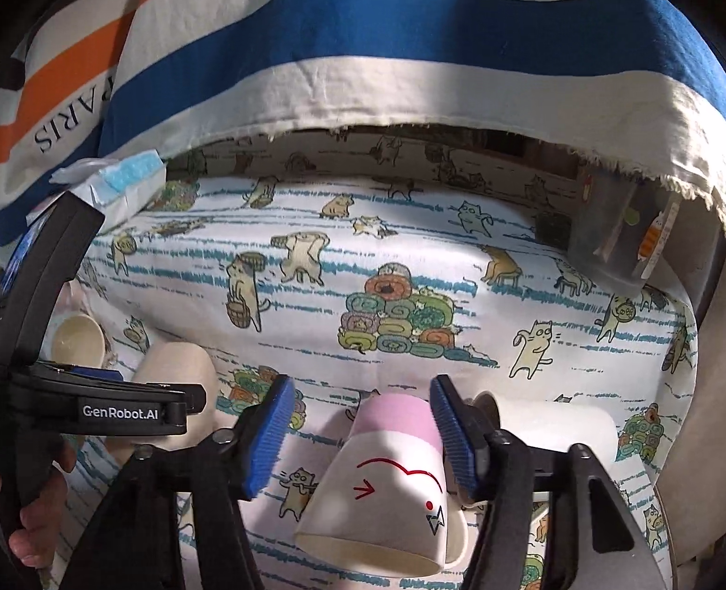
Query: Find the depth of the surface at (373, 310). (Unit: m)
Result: 0.172 m.
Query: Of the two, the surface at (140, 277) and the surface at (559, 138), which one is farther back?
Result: The surface at (140, 277).
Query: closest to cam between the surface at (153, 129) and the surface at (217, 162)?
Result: The surface at (153, 129).
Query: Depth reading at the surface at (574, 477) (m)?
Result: 0.052 m.
